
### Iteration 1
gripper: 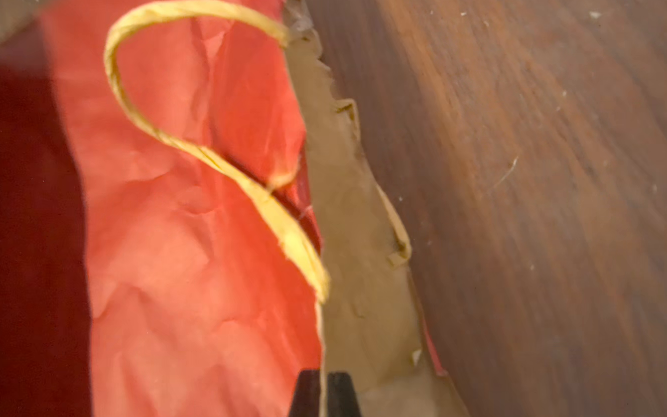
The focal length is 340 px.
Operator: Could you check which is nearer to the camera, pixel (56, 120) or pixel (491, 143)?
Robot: pixel (491, 143)
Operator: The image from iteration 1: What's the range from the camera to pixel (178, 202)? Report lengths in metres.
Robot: 0.160

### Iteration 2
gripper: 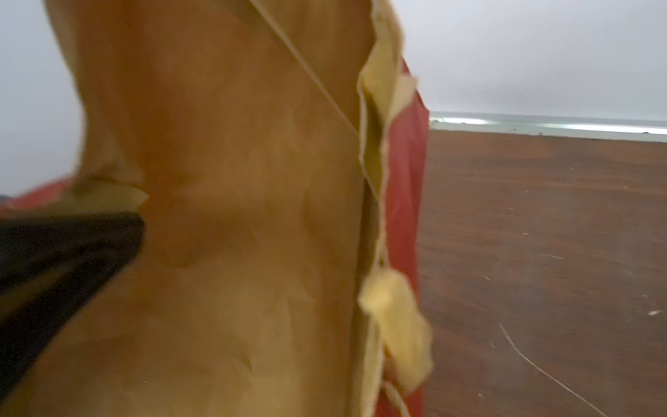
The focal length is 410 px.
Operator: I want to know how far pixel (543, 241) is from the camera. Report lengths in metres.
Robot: 0.420

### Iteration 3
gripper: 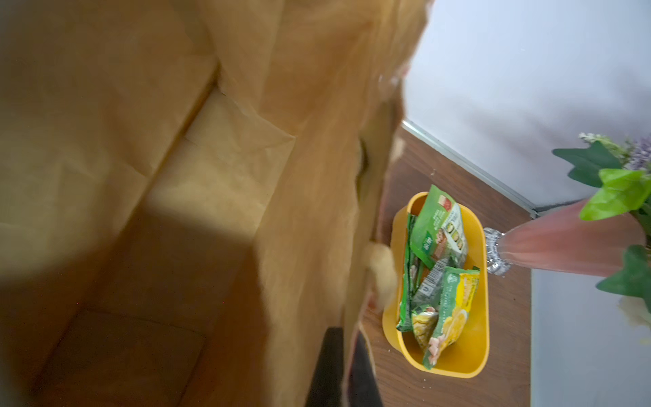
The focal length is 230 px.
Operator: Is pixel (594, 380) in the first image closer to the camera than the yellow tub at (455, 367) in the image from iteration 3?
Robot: Yes

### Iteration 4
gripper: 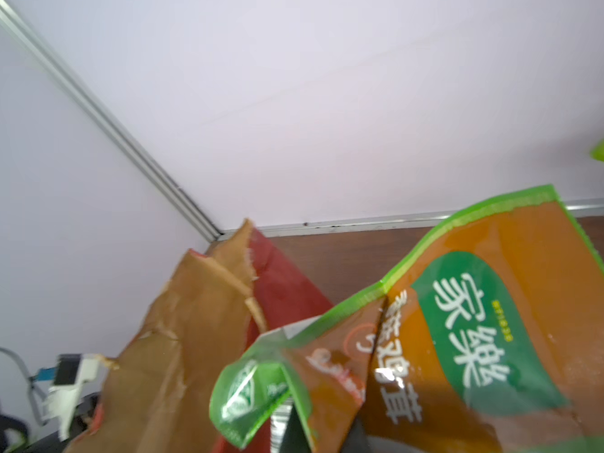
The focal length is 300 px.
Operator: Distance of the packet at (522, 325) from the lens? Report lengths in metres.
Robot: 0.084
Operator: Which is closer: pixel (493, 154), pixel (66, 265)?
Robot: pixel (493, 154)
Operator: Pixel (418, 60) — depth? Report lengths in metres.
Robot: 0.391
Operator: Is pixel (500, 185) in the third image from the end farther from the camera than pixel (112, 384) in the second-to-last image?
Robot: Yes
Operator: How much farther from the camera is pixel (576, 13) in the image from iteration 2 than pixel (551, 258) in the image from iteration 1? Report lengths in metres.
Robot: 0.262
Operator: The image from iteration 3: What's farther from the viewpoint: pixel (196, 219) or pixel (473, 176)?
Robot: pixel (473, 176)
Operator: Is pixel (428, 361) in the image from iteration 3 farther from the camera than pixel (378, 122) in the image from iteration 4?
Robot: No
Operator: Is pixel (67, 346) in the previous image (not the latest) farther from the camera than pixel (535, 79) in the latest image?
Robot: No
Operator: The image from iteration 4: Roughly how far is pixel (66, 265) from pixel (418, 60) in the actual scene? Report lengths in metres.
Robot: 0.756
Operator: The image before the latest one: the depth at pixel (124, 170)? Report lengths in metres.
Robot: 0.220
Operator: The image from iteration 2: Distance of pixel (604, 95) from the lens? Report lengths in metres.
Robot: 0.458
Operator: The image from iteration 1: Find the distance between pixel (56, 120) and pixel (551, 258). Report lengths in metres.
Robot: 0.263
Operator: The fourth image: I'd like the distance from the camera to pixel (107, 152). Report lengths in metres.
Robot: 0.703
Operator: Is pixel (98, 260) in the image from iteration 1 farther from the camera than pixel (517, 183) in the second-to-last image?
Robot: No
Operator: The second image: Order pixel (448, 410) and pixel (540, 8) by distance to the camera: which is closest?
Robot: pixel (448, 410)
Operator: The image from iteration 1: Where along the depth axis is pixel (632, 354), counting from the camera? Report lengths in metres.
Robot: 0.134
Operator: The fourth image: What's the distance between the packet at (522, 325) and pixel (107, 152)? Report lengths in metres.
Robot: 0.823
